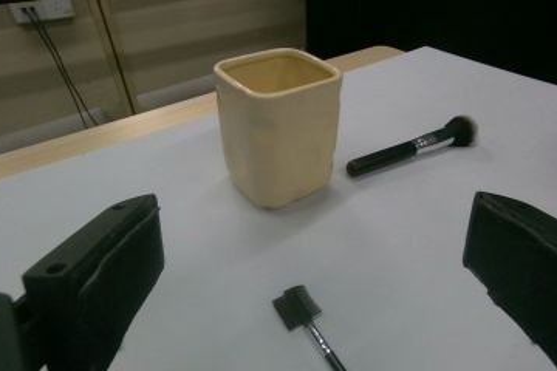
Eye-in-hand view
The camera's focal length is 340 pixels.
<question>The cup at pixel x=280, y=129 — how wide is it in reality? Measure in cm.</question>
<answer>Close to 9.5 cm.</answer>
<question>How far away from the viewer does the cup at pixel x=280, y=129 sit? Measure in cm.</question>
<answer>The camera is 23.5 cm from the cup at pixel x=280, y=129.</answer>
